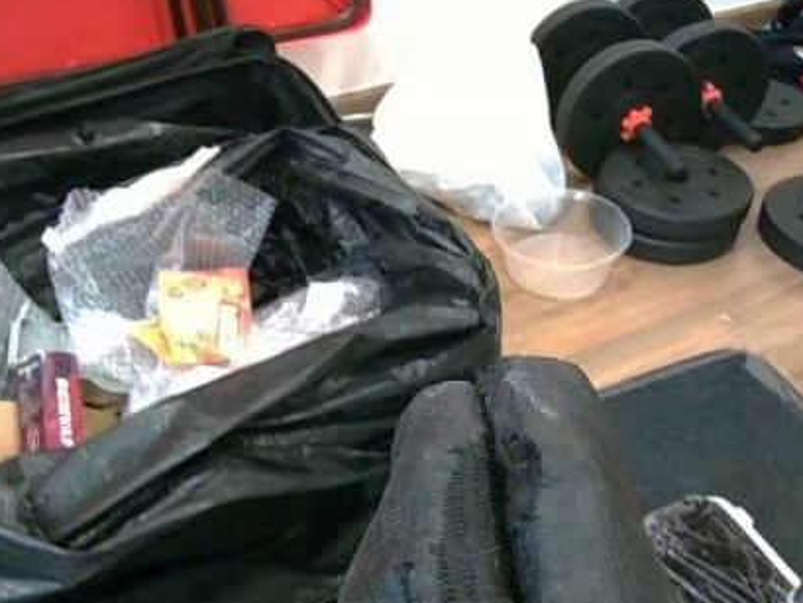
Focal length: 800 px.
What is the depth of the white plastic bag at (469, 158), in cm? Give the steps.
Physical span ≈ 22.4 cm
Endpoints: (445, 48), (483, 219)
Span in pixels = √((483 − 445)² + (219 − 48)²) = 175 px
Distance = focal length × physical span ÷ span in pixels = 800 × 22.4 ÷ 175 = 102.4 cm
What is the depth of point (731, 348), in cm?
89.2
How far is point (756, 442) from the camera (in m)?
0.787
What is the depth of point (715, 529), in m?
0.616
